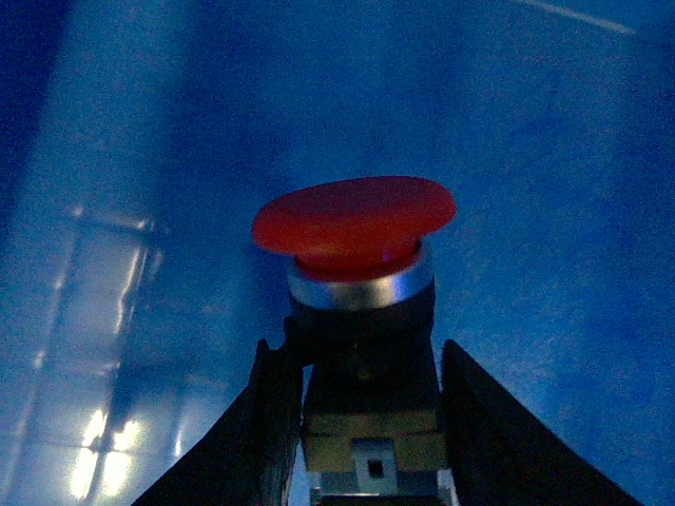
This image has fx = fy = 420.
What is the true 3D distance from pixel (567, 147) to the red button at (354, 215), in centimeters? I'd say 13.6 cm.
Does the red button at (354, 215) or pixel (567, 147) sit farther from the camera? Pixel (567, 147) is more distant.
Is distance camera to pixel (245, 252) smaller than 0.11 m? nope
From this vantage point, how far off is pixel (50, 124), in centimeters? 14.4 cm or so.
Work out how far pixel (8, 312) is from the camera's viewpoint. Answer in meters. 0.143 m, roughly.
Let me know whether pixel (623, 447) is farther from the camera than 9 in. nope
